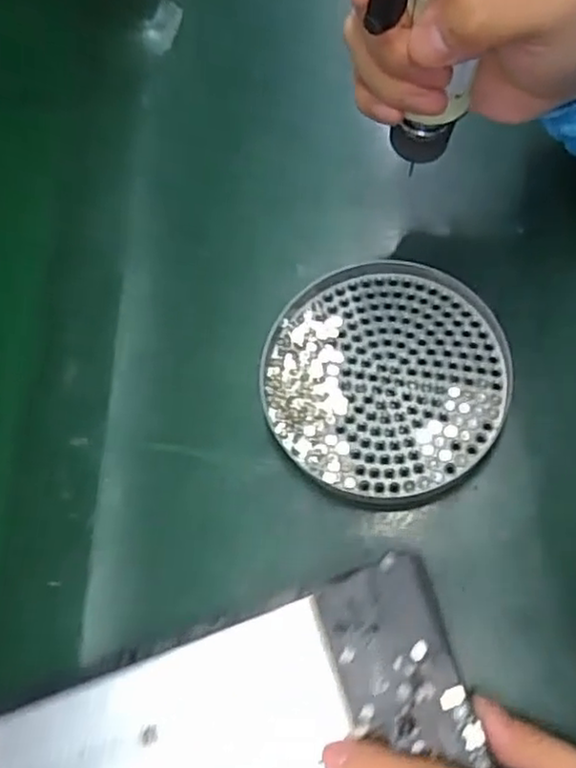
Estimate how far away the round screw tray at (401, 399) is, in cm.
32.6
